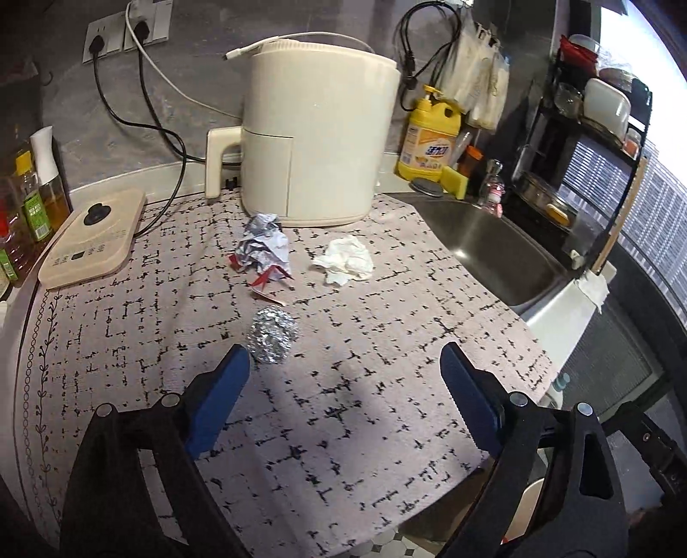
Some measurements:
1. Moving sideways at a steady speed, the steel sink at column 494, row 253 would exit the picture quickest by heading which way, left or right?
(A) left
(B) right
(B) right
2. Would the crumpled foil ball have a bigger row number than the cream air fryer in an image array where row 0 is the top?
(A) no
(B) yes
(B) yes
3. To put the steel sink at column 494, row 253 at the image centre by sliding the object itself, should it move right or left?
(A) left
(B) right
(A) left
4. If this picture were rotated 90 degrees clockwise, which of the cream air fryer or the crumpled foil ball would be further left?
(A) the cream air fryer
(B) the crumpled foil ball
(B) the crumpled foil ball
